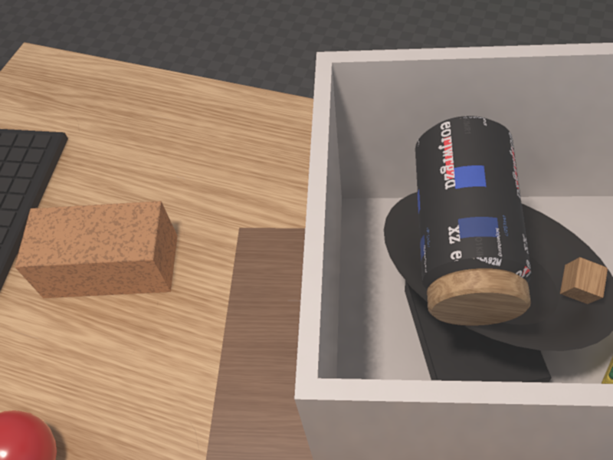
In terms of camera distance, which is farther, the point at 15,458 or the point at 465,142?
the point at 15,458

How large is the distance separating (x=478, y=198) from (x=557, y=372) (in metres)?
0.187

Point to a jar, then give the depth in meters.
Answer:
(471, 222), 0.396 meters

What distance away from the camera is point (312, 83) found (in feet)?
5.813

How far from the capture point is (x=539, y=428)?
36.0 cm

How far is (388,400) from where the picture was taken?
337mm

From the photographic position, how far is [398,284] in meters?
0.560

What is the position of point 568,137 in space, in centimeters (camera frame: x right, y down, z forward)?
(21.0, -7.4, 52.9)

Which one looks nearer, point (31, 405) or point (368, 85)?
point (368, 85)

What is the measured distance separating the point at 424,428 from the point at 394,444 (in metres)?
0.037

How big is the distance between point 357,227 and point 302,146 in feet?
0.375

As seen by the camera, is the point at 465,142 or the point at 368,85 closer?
the point at 465,142

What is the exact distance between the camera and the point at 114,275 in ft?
1.815

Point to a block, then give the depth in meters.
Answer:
(584, 280), 0.474 meters

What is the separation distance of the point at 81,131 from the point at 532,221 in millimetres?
461

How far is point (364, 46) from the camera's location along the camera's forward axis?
1.834 meters

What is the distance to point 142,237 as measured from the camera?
21.44 inches

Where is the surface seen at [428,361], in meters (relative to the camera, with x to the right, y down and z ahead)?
(0.094, 0.101, 0.505)

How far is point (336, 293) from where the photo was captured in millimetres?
527

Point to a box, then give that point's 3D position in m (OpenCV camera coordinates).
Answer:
[98,250], at (-0.171, 0.017, 0.541)
